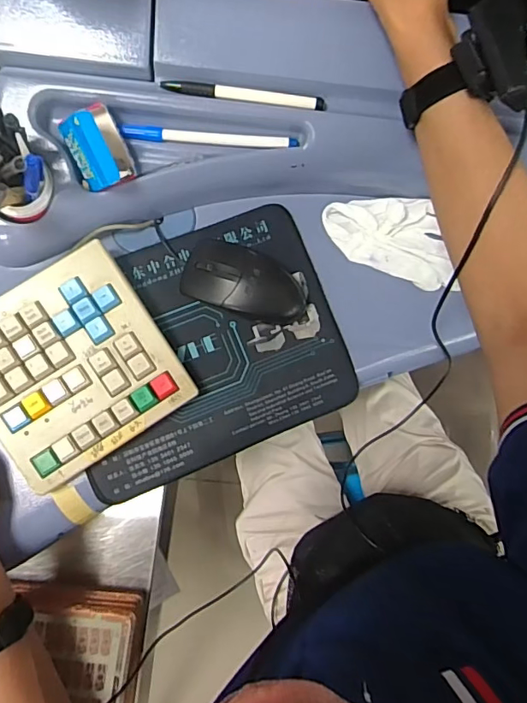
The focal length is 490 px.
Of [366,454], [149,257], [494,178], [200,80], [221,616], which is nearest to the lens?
[494,178]

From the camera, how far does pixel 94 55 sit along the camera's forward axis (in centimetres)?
39.0

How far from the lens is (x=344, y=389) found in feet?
1.493

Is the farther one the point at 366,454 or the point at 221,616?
the point at 221,616

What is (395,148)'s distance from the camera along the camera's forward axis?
436 millimetres

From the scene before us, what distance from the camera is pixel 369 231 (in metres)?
0.458

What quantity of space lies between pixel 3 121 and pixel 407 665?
0.435 meters

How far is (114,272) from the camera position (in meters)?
0.414

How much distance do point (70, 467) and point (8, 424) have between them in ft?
0.199

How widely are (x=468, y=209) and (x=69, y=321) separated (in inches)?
12.50

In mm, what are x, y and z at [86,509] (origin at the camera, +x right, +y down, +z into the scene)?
(-155, 138, 434)

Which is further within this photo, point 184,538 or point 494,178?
point 184,538

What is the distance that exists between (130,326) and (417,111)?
277 mm

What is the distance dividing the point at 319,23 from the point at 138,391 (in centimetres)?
32.4

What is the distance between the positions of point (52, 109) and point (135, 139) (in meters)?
0.069

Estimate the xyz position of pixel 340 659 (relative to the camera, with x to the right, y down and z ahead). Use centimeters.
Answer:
(4.8, 19.1, 30.7)

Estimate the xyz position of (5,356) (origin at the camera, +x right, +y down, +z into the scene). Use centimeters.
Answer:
(-20.9, 0.4, 40.1)

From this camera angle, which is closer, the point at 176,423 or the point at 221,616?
the point at 176,423

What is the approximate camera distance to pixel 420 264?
17.90 inches

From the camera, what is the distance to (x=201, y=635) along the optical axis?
109.6cm

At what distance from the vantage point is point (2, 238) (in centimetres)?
43.4

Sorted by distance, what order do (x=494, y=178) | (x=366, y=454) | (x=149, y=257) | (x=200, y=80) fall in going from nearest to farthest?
(x=494, y=178) → (x=200, y=80) → (x=149, y=257) → (x=366, y=454)

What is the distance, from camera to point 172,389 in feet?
1.363
